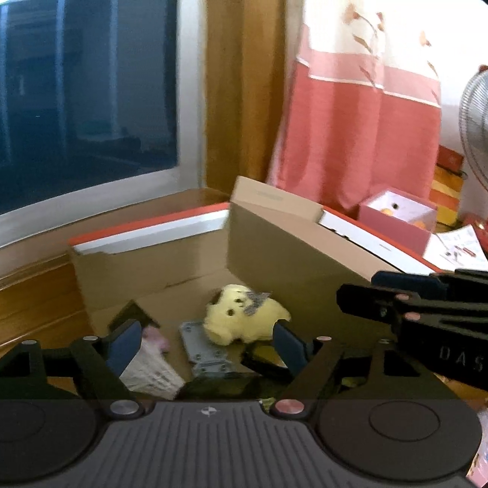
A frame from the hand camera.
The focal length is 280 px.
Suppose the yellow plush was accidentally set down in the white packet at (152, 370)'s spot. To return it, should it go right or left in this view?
right

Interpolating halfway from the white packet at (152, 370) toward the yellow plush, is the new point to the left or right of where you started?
right

